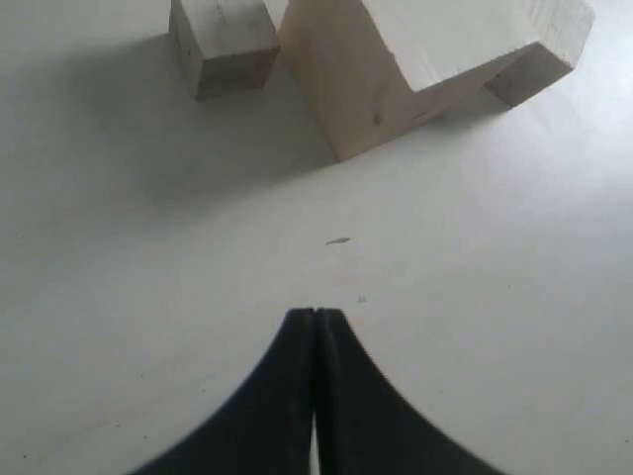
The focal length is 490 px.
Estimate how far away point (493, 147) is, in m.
0.30
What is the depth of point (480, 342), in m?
0.27
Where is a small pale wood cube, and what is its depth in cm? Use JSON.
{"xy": [225, 39], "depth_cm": 21.9}
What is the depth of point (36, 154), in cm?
21.8
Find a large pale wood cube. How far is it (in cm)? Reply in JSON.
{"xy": [379, 66], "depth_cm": 20.4}
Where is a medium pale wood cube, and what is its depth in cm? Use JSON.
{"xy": [564, 22], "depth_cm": 27.8}
